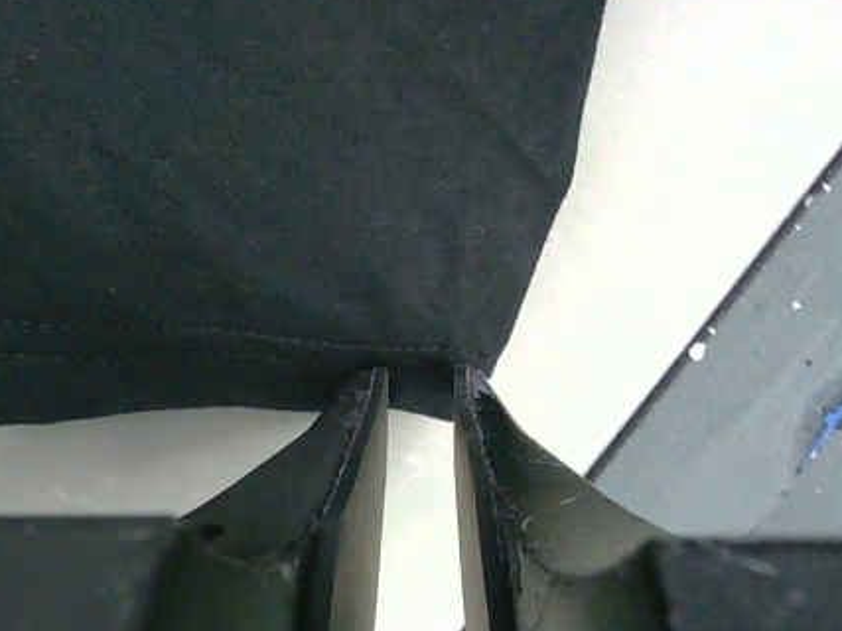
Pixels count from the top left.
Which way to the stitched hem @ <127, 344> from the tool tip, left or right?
Left
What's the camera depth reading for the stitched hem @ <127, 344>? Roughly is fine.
125 millimeters
